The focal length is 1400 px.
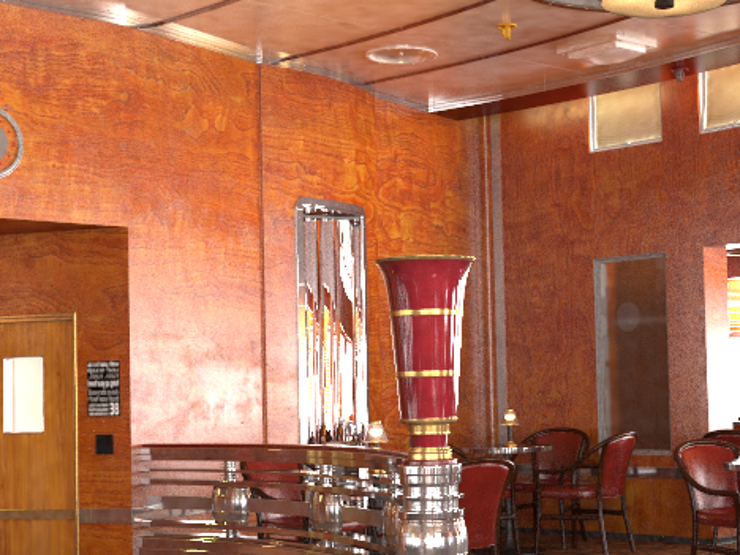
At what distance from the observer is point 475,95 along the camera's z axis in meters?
10.0

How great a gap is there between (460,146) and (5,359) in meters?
4.03

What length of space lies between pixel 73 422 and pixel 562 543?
11.4 feet

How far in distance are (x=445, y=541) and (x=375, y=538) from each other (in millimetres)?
1324

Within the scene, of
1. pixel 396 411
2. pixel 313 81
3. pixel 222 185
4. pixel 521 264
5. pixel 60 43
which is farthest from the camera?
pixel 521 264

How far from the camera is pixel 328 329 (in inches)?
368

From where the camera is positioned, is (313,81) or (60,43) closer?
(60,43)

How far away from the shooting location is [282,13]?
7823 mm

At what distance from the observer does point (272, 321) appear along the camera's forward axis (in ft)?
28.5

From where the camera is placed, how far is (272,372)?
8.67 metres

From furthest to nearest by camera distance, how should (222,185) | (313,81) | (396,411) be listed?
(396,411) → (313,81) → (222,185)

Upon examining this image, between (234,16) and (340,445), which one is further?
(234,16)

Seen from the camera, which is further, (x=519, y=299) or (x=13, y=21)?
(x=519, y=299)

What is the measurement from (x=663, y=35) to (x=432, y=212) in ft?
8.49

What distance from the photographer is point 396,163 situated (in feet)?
32.7

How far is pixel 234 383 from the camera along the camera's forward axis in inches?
332

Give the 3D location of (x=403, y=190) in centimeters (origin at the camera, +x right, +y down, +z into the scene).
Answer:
(25, -62, 1004)

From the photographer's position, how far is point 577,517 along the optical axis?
8.99 metres

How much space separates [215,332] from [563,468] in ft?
7.95

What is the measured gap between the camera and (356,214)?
9365 mm

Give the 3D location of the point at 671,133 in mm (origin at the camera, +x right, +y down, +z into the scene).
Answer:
(2123, -1018, 9767)

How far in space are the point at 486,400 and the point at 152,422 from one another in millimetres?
3594

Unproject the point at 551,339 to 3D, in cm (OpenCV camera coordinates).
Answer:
(136, 46, 1050)
